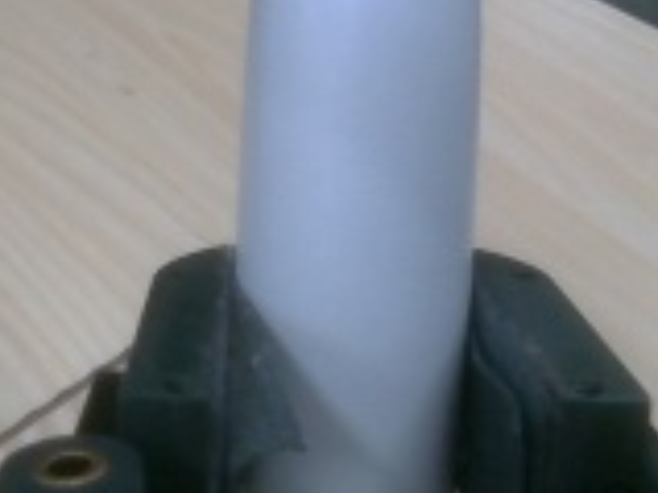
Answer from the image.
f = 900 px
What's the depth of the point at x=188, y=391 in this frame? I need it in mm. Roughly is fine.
72
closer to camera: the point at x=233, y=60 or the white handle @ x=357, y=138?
white handle @ x=357, y=138
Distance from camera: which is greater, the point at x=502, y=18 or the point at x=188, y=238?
point at x=502, y=18
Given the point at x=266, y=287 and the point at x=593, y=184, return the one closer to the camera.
point at x=266, y=287
